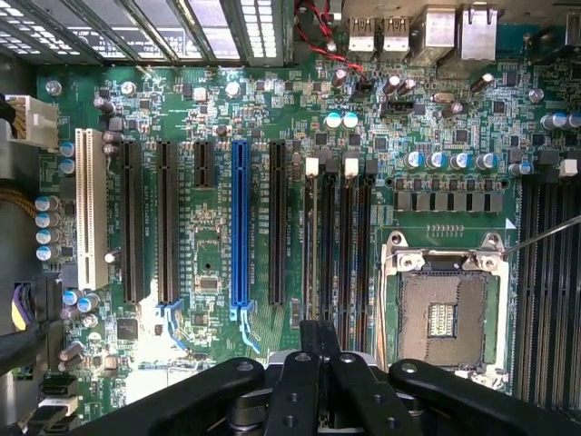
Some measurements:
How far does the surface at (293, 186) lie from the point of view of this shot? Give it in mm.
Around 203 millimetres.
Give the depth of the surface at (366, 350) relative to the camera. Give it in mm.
Roughly 206 millimetres from the viewpoint.
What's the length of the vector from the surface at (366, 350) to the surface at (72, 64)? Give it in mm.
approx 232 millimetres
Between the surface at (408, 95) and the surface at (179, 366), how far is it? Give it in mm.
203 millimetres or so.
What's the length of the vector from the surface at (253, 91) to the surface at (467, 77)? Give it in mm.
They're about 119 millimetres apart.
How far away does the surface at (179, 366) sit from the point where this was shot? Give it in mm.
I'd say 208 millimetres.
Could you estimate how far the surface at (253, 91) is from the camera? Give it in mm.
The camera is 200 millimetres from the surface at (253, 91).
